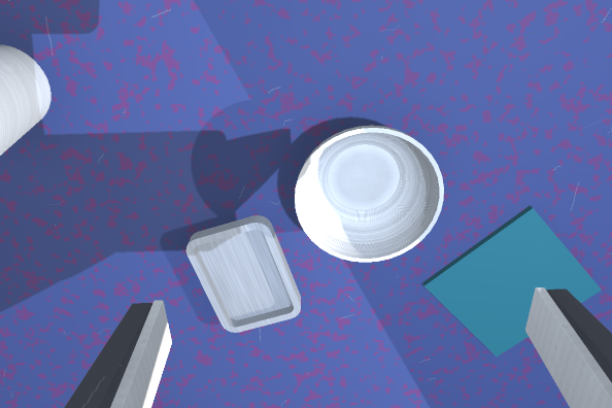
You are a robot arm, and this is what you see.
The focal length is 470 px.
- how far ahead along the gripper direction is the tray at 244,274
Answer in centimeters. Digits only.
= 20.9
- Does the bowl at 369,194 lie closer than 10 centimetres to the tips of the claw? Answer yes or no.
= no
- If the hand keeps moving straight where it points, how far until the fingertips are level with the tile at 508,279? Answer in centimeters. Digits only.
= 20.4
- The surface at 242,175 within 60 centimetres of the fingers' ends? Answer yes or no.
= yes
